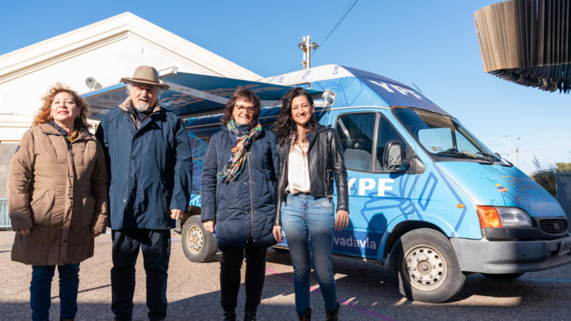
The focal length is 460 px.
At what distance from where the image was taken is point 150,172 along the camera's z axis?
358 centimetres

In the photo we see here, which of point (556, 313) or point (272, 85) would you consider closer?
point (556, 313)

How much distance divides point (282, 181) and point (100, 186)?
4.84 feet

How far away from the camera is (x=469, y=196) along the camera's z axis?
15.2 ft

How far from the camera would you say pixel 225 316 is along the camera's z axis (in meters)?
3.73

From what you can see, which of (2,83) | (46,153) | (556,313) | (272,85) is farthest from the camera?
(2,83)

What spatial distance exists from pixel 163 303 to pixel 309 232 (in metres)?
1.31

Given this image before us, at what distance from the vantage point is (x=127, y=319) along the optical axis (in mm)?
3633

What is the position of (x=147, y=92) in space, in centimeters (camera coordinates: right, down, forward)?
(-114, -56, 376)

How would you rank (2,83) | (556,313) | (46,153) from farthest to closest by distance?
(2,83), (556,313), (46,153)

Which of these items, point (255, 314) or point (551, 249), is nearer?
point (255, 314)

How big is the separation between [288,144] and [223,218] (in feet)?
2.62

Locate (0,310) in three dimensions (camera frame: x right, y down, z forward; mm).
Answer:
(-2803, 1477, 4492)

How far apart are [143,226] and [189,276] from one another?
2.96 metres

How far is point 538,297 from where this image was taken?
17.3 feet

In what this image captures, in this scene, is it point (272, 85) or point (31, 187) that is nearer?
point (31, 187)

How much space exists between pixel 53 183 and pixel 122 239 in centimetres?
67

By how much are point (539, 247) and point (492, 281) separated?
1801 mm

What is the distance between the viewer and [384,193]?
5133 millimetres

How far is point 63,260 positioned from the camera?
3.46 m

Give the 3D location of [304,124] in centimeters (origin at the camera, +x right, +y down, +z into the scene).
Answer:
(15, -29, 372)

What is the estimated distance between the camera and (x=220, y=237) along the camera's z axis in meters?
3.67

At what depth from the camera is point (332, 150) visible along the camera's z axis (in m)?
3.67
